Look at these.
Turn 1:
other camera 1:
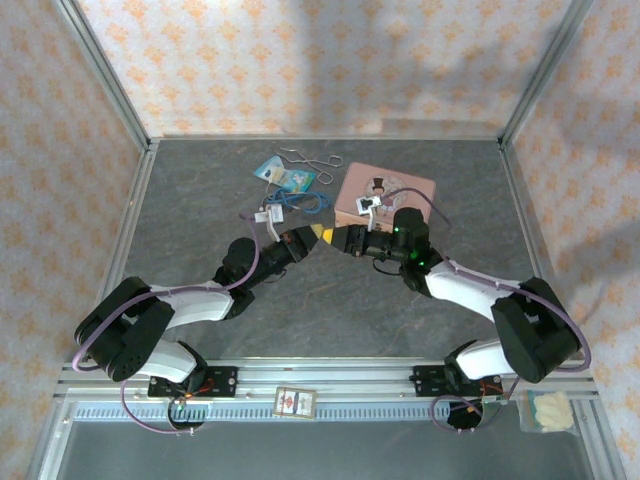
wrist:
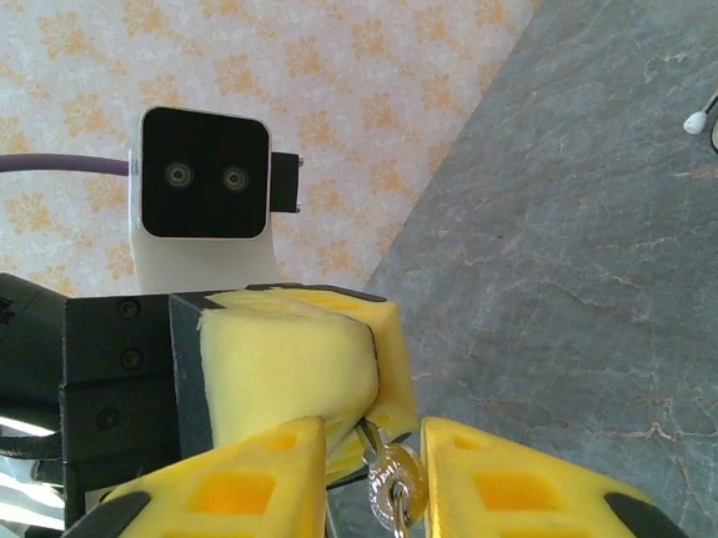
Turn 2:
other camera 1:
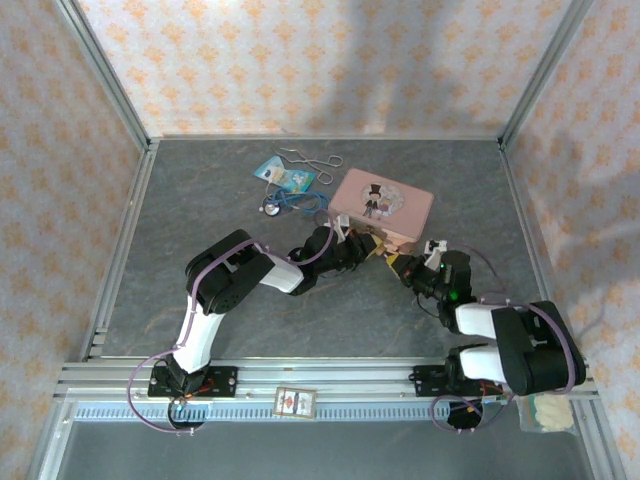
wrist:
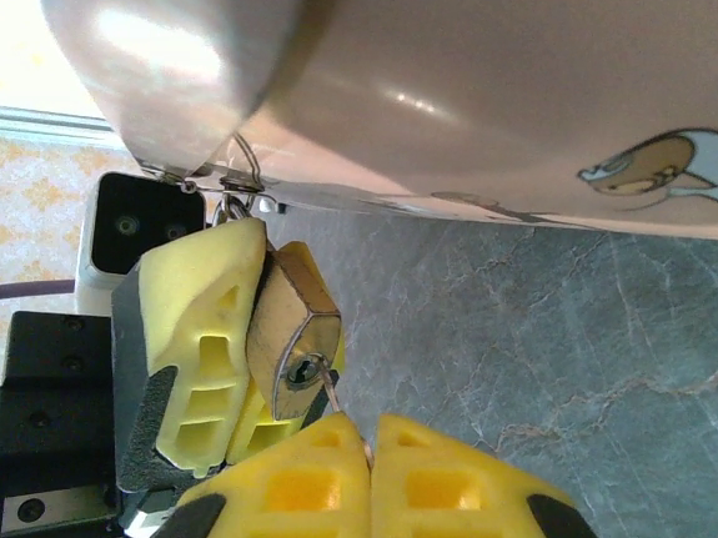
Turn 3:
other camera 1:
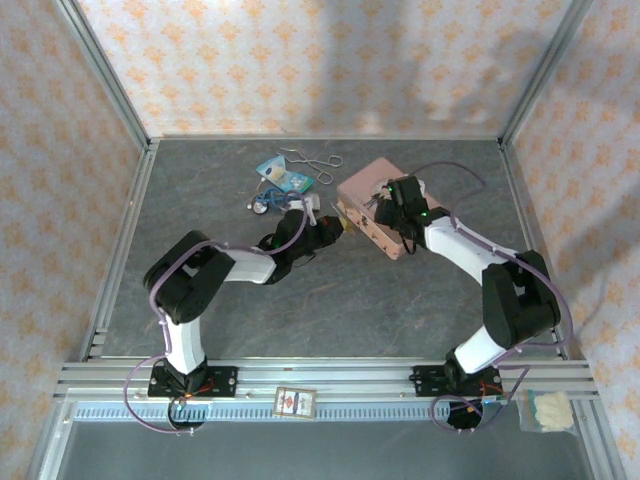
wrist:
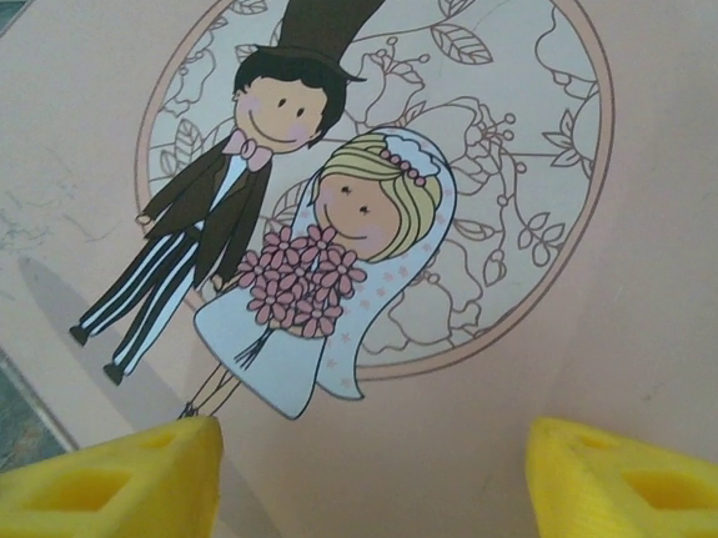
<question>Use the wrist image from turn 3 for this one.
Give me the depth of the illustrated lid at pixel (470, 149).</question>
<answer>Depth: 109 millimetres.</answer>
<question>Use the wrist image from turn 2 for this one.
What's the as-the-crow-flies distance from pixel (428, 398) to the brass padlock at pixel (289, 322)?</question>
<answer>Somewhere around 116 millimetres.</answer>
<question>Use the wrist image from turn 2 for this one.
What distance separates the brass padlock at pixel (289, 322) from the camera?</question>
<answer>Its depth is about 102 millimetres.</answer>
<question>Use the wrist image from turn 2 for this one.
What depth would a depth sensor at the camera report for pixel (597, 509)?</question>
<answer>Roughly 123 millimetres from the viewpoint.</answer>
